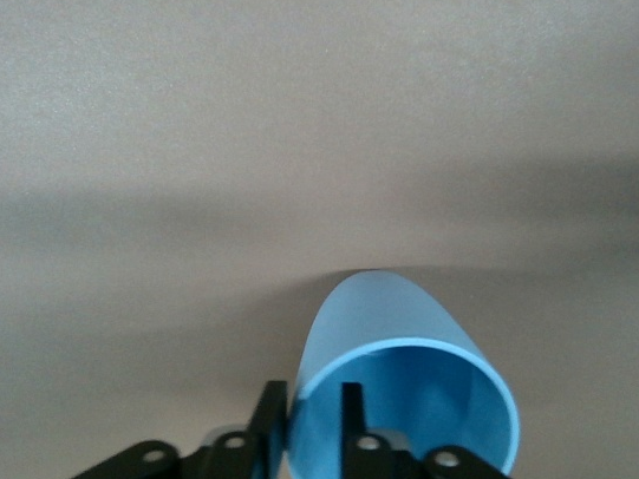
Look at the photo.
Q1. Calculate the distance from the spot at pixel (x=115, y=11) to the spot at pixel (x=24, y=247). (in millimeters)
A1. Roughly 125 mm.

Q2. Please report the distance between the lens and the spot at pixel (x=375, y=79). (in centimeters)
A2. The spot at pixel (x=375, y=79) sits about 21.4 cm away.

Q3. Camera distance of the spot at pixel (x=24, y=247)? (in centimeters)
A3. That's 23.9 cm.

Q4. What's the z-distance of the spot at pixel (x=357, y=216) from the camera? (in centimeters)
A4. That's 23.0 cm.

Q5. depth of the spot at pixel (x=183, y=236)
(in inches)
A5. That's 9.2 in.

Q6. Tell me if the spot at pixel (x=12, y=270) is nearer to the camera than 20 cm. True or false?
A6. false

